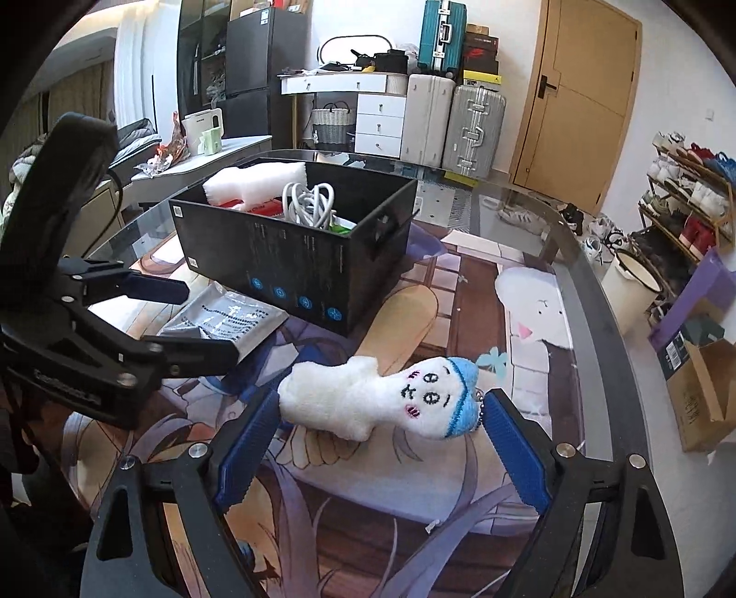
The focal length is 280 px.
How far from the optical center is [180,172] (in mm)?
775

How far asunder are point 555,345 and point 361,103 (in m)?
2.058

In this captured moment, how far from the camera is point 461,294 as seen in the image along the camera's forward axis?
229mm

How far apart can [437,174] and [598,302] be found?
15.78 inches

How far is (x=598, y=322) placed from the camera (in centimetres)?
22.9

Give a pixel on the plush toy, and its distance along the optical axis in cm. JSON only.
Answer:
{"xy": [382, 399], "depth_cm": 11.1}

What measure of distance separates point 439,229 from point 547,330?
16.5cm

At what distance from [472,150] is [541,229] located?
156.4 cm

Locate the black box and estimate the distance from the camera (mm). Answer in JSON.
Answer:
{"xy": [294, 258], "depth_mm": 155}

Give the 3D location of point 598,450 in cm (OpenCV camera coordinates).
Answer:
(14.7, 8.9, 13.4)

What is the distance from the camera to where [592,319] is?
229 millimetres

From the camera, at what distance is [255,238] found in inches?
6.19

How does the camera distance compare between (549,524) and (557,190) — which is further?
(557,190)

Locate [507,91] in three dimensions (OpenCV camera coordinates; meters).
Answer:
(0.975, -1.772, 1.497)

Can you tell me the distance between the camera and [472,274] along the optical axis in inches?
9.88

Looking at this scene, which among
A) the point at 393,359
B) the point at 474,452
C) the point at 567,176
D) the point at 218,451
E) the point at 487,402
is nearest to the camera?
the point at 218,451

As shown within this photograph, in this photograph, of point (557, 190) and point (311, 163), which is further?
point (557, 190)

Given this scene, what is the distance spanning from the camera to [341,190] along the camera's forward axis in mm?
236

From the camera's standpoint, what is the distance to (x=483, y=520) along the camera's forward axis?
0.109 metres

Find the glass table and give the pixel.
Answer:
(566, 294)
